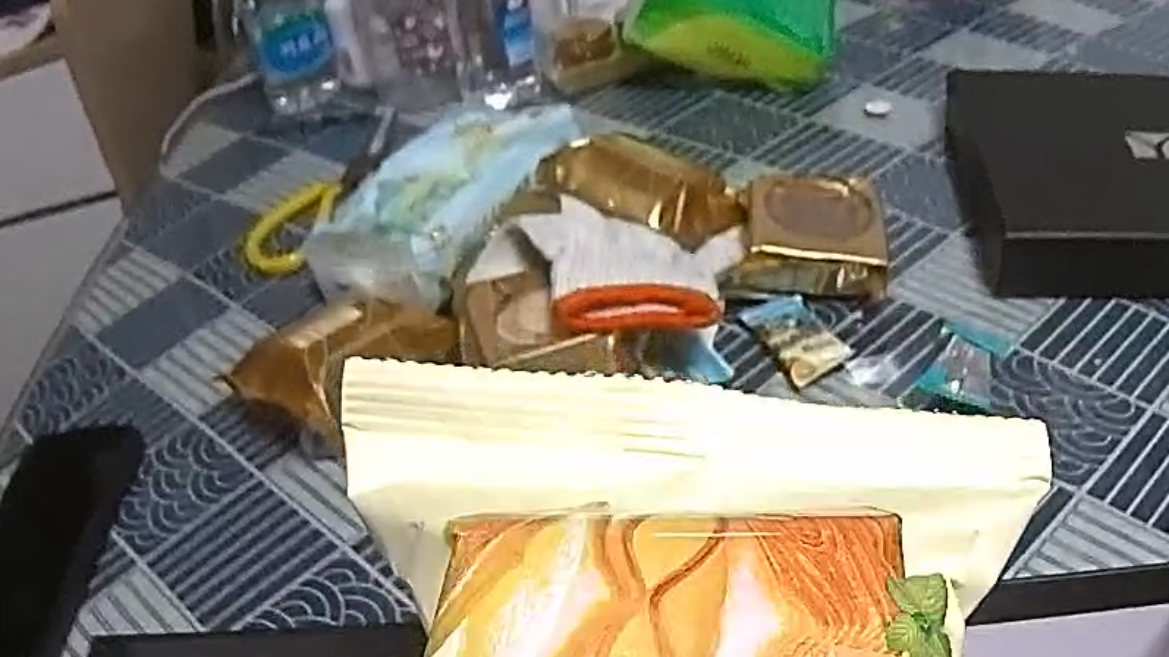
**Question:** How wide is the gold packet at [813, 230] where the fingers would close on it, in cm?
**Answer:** About 7.1 cm across.

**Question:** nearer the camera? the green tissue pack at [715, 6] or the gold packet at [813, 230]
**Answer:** That's the gold packet.

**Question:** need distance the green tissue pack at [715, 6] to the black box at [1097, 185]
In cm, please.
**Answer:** Around 29.5 cm.

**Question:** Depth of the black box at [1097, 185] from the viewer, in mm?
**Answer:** Somewhere near 556 mm.

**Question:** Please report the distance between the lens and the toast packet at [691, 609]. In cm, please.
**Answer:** Around 10.8 cm.

